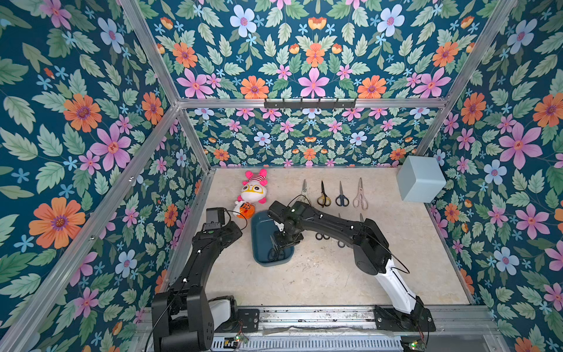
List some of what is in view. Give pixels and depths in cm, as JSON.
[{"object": "pink handled scissors", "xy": [360, 200], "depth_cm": 108.6}, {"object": "yellow black scissors", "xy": [324, 200], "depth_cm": 107.4}, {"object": "small black scissors", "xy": [342, 200], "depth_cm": 108.1}, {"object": "pink white plush doll", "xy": [253, 190], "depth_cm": 103.1}, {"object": "grey cube box", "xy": [420, 179], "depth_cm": 96.9}, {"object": "black hook rail", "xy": [283, 105], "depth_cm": 94.2}]
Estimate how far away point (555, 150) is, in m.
0.573
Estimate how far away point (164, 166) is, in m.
0.914
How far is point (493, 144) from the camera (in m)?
0.757
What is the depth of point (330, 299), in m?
0.800
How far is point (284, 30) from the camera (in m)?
0.754
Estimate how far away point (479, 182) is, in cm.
82.4
